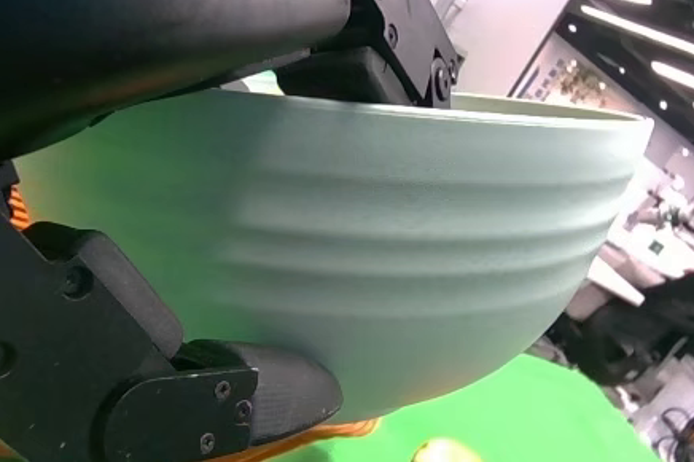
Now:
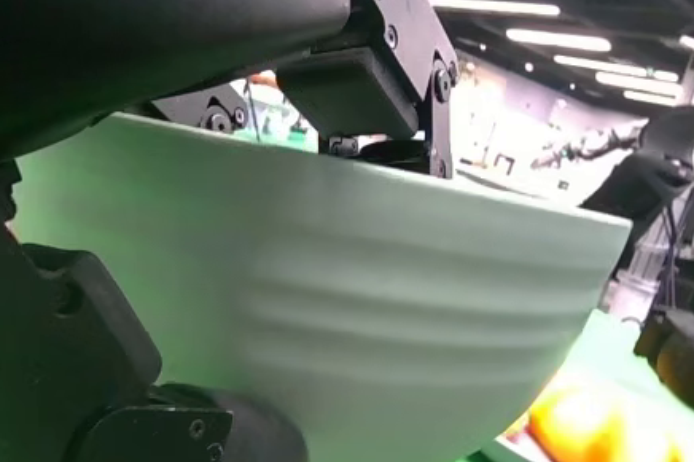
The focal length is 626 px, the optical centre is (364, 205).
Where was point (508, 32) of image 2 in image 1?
[653, 64]
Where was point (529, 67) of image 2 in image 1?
[663, 105]
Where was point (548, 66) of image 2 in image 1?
[684, 110]
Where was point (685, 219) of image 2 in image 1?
out of view
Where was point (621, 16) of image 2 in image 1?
out of view
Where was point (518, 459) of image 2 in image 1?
out of view
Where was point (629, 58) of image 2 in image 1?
out of view
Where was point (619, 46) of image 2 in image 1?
out of view
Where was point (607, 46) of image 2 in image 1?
out of view
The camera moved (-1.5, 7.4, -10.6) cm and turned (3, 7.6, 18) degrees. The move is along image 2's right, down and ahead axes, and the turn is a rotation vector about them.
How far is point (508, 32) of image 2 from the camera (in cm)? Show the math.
Same point in image 1: (653, 64)
Lens distortion: small
Without the rotation = (653, 64) rotated by (-3, -7.6, -18) degrees = (507, 38)
Shift in y = 38 - 32 = 6 px, too small to triangulate
Depth ≈ 596.0 cm
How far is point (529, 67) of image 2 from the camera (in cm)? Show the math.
Same point in image 1: (663, 105)
Lens distortion: small
Without the rotation = (663, 105) rotated by (-3, -7.6, -18) degrees = (528, 72)
Shift in y = 72 - 67 = 5 px, too small to triangulate
Depth ≈ 598.3 cm
